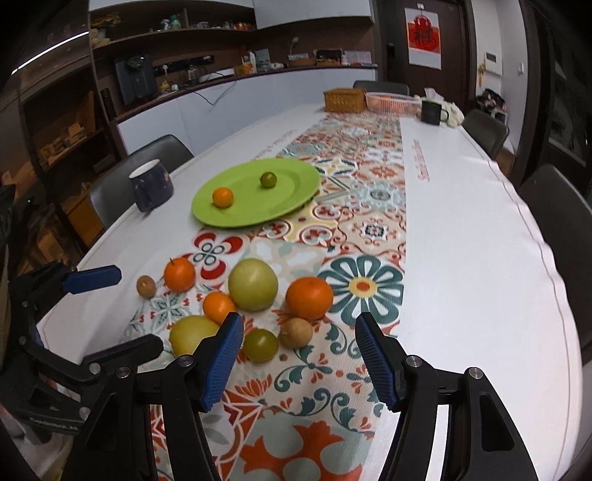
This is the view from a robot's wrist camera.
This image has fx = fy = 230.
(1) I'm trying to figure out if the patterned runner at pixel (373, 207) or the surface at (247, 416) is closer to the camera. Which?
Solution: the surface at (247, 416)
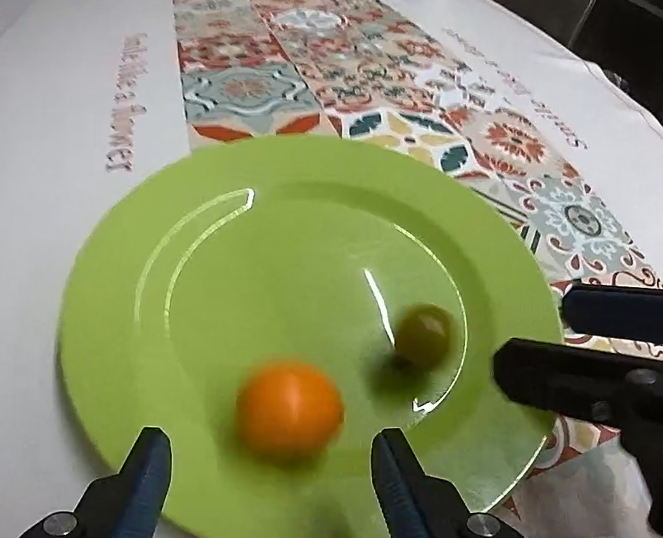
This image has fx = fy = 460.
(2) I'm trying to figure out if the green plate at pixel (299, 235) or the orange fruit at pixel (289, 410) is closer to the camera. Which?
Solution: the orange fruit
